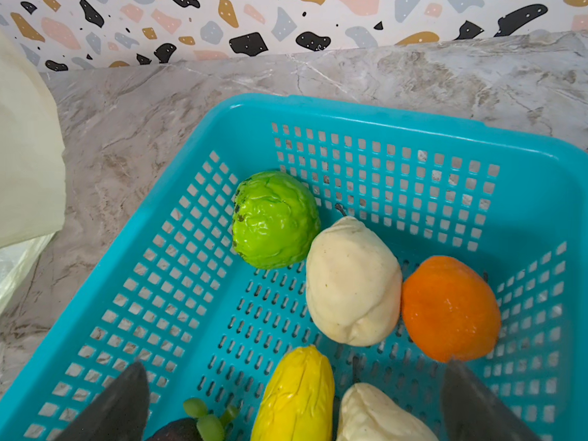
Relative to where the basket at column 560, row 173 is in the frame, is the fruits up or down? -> Down.
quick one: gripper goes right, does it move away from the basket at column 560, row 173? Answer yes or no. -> No.
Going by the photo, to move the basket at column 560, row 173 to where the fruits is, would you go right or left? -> Left.
